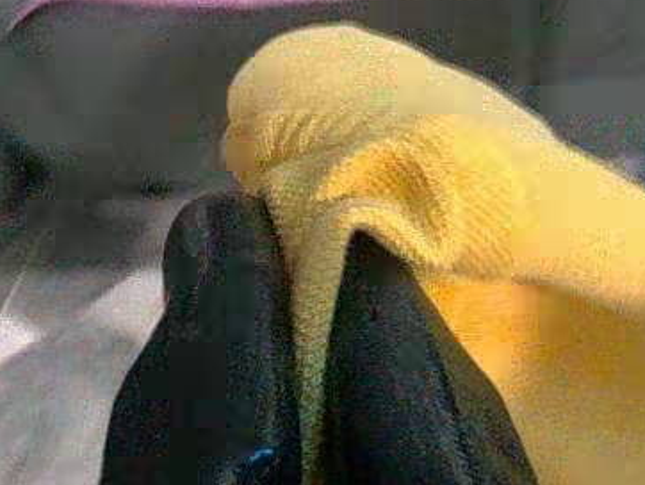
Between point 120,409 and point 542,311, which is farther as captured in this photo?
point 542,311

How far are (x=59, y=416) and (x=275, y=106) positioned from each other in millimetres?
927

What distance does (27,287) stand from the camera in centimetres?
106.7

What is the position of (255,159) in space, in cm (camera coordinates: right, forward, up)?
(-1.0, 10.6, 1.2)

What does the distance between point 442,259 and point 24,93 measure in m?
0.92

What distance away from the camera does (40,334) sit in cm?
101.2

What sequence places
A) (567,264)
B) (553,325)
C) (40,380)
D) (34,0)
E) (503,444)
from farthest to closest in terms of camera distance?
1. (40,380)
2. (34,0)
3. (553,325)
4. (567,264)
5. (503,444)

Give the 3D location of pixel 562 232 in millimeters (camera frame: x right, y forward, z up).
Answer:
(27, 85, 1)

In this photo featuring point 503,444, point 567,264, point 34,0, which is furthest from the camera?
point 34,0

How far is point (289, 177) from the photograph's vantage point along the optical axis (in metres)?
0.08

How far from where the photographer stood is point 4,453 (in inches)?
36.12

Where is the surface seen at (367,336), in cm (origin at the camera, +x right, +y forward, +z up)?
(0.4, 6.5, -0.8)

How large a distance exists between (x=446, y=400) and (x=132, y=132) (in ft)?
2.94

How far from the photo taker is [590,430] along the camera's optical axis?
11.8cm

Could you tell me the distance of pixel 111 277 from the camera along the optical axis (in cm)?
104.4

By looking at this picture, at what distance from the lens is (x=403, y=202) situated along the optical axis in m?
0.08

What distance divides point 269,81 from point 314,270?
5.8cm

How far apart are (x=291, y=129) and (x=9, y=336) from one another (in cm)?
104.1

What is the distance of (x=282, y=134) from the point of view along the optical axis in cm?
10.2

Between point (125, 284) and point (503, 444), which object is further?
point (125, 284)

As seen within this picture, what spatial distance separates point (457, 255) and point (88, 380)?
95.4cm

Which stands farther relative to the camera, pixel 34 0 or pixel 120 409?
pixel 34 0

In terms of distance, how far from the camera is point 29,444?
36.18 inches
